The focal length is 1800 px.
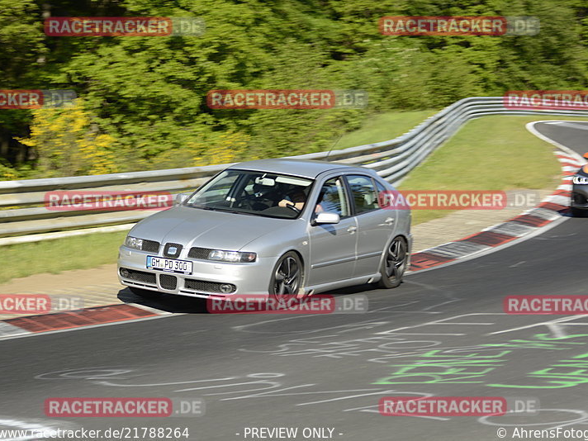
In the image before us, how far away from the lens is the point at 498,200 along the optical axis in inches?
1489

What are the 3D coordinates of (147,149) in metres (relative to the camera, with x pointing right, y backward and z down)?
(-4.47, -54.83, -2.18)

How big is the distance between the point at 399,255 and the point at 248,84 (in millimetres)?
37844

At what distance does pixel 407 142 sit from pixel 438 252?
15.3 metres

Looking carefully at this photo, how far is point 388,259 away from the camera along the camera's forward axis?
2285 cm

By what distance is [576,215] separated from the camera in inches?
1369

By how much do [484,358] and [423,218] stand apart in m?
18.6

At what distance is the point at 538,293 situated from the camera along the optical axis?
22008 mm

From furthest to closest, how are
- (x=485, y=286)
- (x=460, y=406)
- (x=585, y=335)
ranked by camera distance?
(x=485, y=286), (x=585, y=335), (x=460, y=406)

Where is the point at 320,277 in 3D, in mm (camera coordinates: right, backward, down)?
(294, -20345, 649)

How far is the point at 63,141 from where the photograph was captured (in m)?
34.6

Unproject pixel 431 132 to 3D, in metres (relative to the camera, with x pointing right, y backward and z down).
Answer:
(3.82, -49.92, -2.44)

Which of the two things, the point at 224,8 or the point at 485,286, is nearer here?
the point at 485,286

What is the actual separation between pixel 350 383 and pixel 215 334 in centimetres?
355

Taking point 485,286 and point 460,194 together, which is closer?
point 485,286

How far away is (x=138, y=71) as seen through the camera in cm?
5408

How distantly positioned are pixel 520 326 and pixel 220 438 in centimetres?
775

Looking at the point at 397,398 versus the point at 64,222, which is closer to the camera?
the point at 397,398

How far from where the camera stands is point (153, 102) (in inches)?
2188

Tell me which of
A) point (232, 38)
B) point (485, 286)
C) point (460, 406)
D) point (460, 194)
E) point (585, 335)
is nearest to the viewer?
point (460, 406)

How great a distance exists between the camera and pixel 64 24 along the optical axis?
5267cm

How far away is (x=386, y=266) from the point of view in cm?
2263

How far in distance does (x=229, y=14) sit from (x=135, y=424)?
46.9 metres
